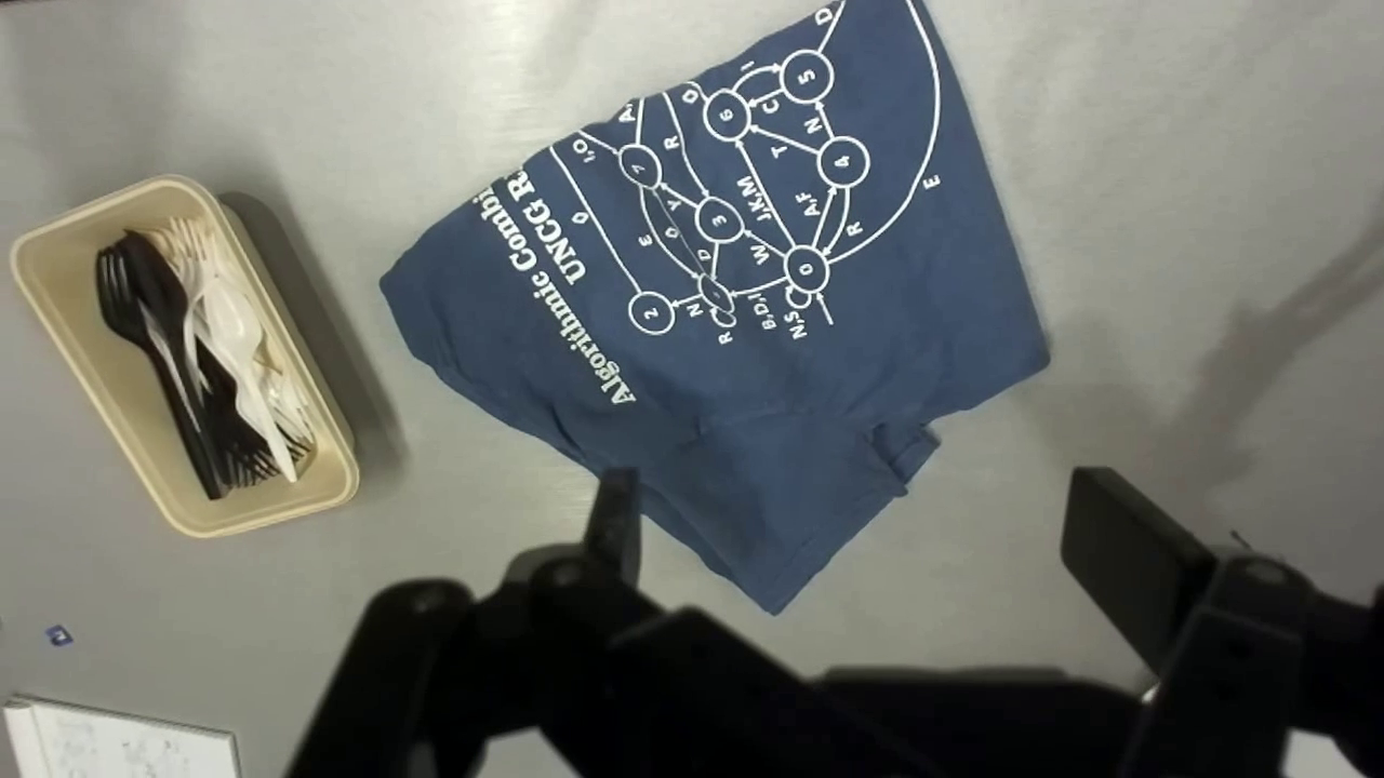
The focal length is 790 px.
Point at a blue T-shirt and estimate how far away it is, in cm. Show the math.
Pixel: (718, 298)
Edges: (568, 454), (959, 91)
Span in pixels = sqrt((959 - 568)^2 + (454 - 91)^2) = 534 px
Actual span: about 31.2 cm
Depth = focal length * actual span / span in pixels = 790 * 31.2 / 534 = 46.2 cm
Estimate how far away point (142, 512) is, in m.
0.603
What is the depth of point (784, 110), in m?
0.427
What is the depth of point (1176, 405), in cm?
48.0
